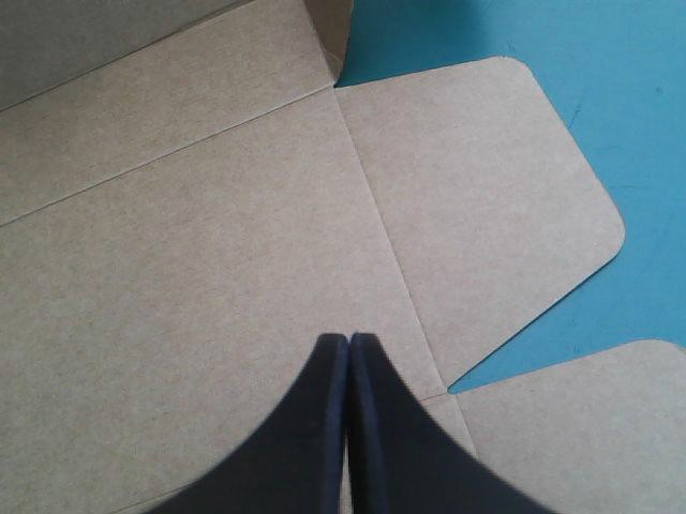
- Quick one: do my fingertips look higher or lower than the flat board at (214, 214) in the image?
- Lower
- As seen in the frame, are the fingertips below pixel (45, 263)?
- Yes
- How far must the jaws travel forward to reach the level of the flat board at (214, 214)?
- Approx. 178mm
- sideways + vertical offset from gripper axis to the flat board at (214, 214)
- Left 73mm / down 22mm
